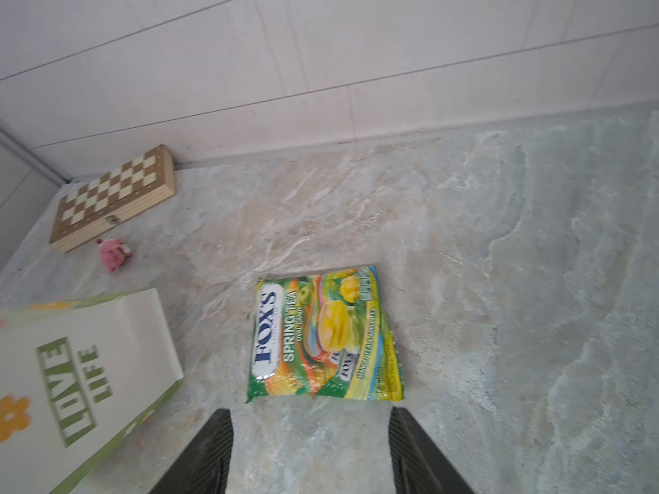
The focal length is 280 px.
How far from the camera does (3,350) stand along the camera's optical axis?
0.541 ft

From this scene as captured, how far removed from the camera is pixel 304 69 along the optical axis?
41.3 cm

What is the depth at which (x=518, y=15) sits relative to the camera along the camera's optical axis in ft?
1.129

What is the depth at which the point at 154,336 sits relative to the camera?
291 millimetres

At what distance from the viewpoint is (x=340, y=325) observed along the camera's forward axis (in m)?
0.286

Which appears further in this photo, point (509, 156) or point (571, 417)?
point (509, 156)

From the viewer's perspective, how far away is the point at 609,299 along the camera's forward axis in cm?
27.0

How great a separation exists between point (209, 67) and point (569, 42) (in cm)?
46.1

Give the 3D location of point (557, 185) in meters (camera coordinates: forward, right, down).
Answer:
(0.344, 0.258, -0.063)

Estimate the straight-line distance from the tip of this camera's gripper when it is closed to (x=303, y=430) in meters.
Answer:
0.206

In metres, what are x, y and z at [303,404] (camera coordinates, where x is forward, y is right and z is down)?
(0.274, -0.028, 0.152)

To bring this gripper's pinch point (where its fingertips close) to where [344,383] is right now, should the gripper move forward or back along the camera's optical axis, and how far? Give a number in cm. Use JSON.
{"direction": "forward", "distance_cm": 16.5}

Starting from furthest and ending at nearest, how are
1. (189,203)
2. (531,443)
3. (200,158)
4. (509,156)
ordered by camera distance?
1. (200,158)
2. (189,203)
3. (509,156)
4. (531,443)

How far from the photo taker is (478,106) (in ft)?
1.400

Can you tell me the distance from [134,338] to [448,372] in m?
0.312

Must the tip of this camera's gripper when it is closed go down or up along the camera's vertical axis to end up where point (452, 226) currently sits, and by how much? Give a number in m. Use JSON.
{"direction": "up", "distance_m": 0.078}

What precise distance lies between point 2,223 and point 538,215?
972 mm

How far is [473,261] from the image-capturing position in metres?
0.316

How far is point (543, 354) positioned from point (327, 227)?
25.7 cm

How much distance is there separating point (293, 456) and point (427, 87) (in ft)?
1.503

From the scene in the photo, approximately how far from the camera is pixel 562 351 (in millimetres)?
255

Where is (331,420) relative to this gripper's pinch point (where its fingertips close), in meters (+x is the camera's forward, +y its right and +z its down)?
(0.172, 0.010, 0.102)

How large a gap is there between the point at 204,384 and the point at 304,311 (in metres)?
0.147

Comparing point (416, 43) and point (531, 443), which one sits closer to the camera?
point (531, 443)

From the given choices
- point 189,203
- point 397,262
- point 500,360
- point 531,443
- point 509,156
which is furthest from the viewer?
point 189,203

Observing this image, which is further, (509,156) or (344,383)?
(509,156)

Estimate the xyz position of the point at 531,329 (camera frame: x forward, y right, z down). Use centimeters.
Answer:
(26.9, 18.6, 7.3)
